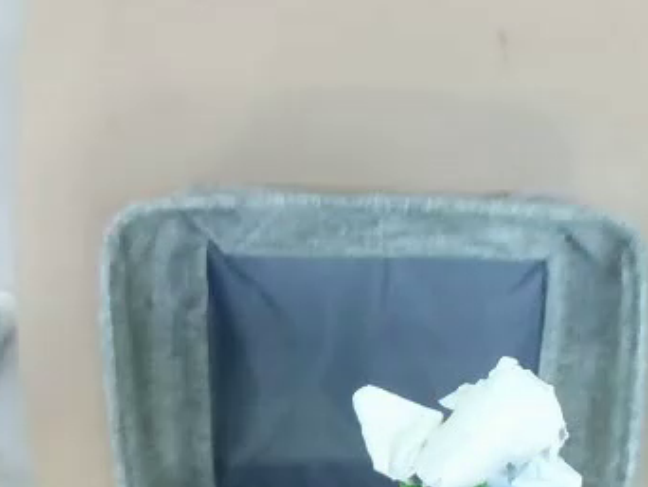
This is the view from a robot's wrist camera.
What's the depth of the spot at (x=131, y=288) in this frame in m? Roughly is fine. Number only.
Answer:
0.39
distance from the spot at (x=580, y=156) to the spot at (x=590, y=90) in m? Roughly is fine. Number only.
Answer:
0.04
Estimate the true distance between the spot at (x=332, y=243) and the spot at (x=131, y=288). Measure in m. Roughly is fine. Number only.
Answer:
0.12
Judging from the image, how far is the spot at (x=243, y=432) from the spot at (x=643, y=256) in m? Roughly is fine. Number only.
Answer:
0.26
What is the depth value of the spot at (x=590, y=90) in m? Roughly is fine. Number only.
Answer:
0.40
